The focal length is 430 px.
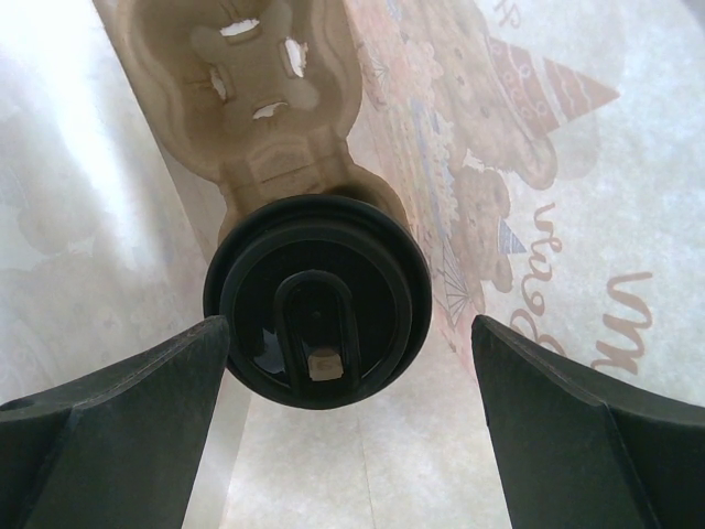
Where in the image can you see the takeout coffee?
[317,317]

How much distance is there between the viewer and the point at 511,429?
112 mm

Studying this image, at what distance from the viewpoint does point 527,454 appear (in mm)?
102

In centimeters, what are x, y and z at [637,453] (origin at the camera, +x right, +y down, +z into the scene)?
(4.2, 2.7, 6.3)

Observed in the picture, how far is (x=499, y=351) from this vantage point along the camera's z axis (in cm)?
12.1

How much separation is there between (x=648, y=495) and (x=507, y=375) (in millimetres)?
53

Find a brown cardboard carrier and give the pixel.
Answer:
(270,122)

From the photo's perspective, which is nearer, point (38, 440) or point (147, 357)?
point (38, 440)

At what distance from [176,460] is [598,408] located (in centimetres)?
9.6

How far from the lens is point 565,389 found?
84mm

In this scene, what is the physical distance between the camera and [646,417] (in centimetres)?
6.4

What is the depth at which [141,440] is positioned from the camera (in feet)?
0.294

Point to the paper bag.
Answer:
(551, 165)

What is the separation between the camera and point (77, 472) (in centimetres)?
6.9

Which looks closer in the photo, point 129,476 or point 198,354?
point 129,476

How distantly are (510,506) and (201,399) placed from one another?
0.294 ft

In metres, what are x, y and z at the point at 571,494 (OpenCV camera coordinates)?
(0.042, 0.043, 0.081)

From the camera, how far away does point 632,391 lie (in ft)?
0.277

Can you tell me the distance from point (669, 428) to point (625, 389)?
0.032m

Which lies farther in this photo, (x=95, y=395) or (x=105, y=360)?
(x=105, y=360)
